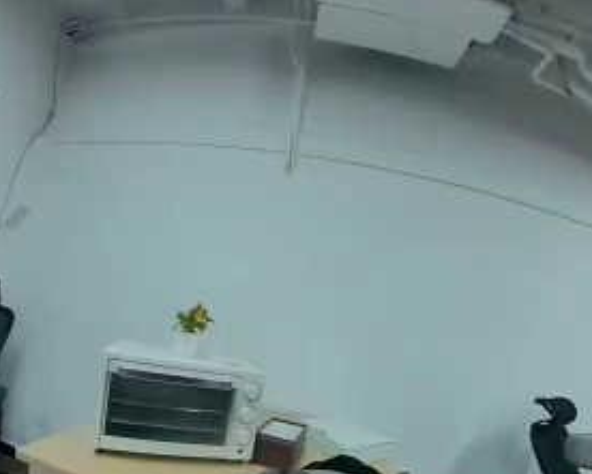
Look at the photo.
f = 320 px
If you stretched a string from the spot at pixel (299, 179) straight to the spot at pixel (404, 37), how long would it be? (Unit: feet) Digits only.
3
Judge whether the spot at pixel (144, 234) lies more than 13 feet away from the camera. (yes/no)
no
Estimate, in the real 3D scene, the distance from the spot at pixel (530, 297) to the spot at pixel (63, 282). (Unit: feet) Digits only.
9
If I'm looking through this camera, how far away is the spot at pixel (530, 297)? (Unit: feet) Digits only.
5
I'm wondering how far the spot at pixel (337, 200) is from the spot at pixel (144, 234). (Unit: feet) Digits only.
4
